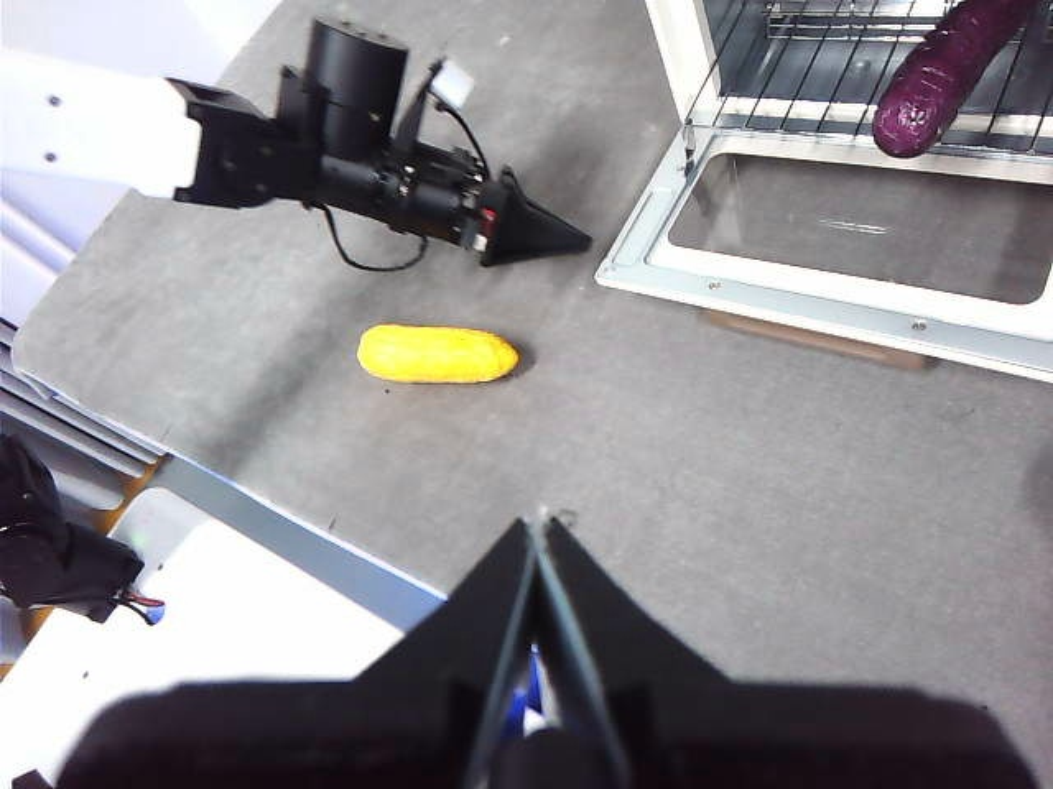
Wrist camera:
1. Which is the closer of the two, the corn cob or the eggplant?
the eggplant
2. gripper aperture needed for the corn cob? A rough figure will do.
0.04 m
3. Tell me the actual length of the corn cob. A rough figure will do.
0.13 m
